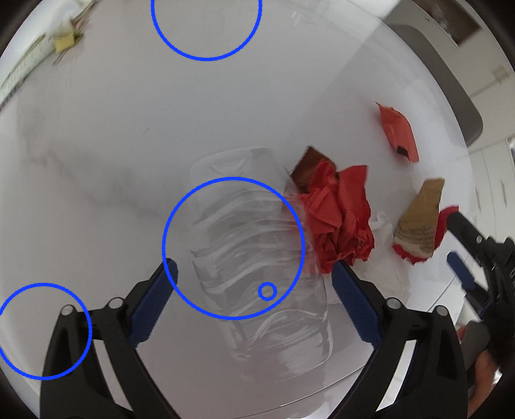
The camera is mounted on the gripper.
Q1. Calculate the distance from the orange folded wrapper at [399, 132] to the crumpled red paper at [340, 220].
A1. Around 15.7 cm

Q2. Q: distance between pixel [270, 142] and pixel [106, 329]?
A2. Around 15.5 cm

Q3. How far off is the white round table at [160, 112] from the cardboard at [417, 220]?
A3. Around 25.3 cm

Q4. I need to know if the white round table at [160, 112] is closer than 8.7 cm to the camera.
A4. No

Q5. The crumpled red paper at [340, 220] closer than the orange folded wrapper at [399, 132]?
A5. Yes

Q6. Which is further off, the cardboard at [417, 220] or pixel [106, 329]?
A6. The cardboard at [417, 220]

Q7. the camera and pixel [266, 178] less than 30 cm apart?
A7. Yes

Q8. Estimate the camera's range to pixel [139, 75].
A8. Around 13.6 cm

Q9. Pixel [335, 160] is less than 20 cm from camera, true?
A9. Yes

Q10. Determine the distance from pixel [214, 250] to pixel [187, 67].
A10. Around 16.8 cm

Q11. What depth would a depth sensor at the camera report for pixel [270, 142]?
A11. Around 14.9 cm

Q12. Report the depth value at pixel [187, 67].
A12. Around 14.6 cm

